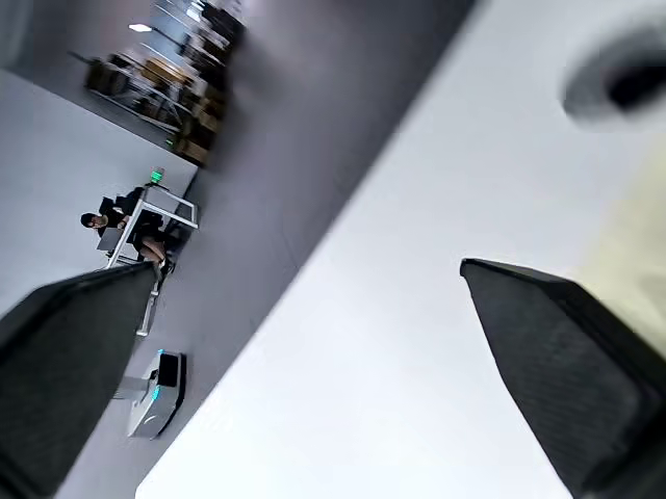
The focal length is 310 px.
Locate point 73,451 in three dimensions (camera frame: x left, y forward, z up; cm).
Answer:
(5.1, 6.1, -3.7)

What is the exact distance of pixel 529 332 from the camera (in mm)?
67

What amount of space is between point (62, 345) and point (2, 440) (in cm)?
1.8

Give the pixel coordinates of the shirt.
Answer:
[635,222]

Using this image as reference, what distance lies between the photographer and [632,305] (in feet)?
0.485

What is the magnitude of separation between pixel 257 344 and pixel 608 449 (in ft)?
1.494

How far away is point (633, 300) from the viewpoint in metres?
0.148

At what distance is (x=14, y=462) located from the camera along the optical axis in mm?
46

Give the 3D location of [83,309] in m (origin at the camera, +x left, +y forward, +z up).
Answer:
(0.051, 0.064, -0.009)

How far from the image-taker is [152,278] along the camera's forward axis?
0.092 meters

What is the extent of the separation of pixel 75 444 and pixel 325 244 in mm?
353

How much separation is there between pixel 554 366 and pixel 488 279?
0.028 meters

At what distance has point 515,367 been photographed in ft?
0.241

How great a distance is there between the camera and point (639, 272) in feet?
0.492

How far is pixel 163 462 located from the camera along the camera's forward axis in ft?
1.953
